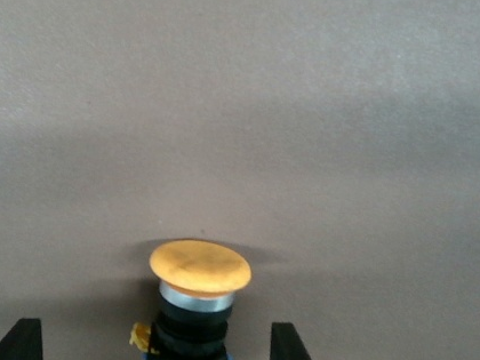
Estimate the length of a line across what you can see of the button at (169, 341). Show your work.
True size ≈ 3.8 cm
Edge pixels: (132, 336), (227, 350)
Size in pixels = √((227 - 132)² + (350 - 336)²) = 96 px
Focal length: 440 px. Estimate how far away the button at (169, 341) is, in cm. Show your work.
Distance from the camera = focal length · true size / size in pixels = 440 · 3.8 / 96 = 17.4 cm
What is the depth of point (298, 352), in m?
0.131
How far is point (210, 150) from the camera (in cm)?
18.0
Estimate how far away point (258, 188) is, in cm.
18.2
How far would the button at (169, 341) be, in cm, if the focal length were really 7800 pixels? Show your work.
Distance from the camera = focal length · true size / size in pixels = 7800 · 3.8 / 96 = 308.8 cm
